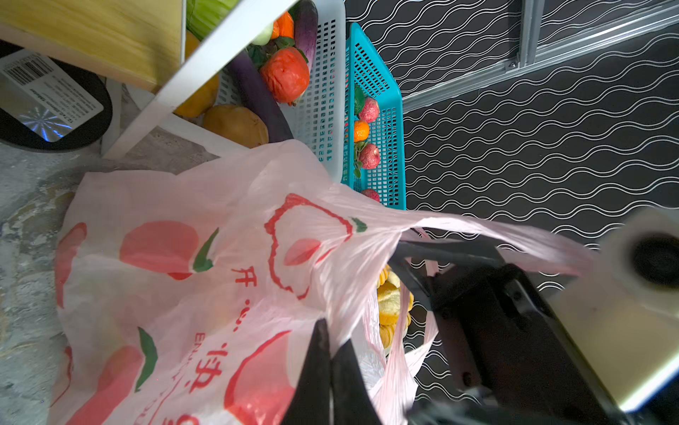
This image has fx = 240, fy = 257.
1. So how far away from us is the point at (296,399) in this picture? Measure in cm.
6.2 centimetres
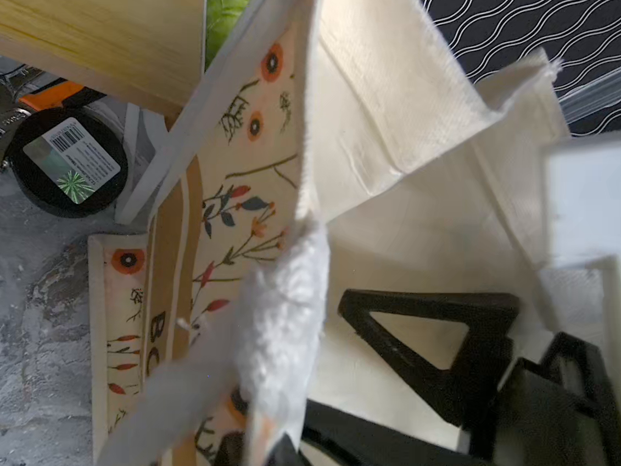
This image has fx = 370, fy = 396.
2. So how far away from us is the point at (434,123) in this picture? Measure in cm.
13.5 centimetres
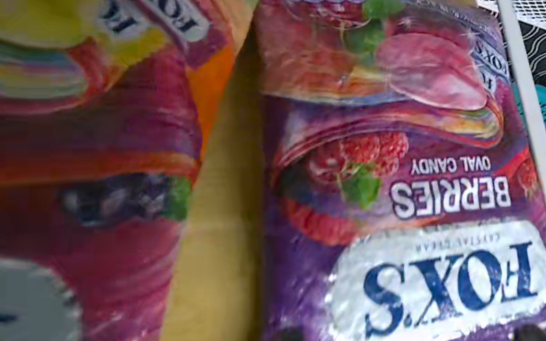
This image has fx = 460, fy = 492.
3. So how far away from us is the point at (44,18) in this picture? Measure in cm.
12.6 centimetres
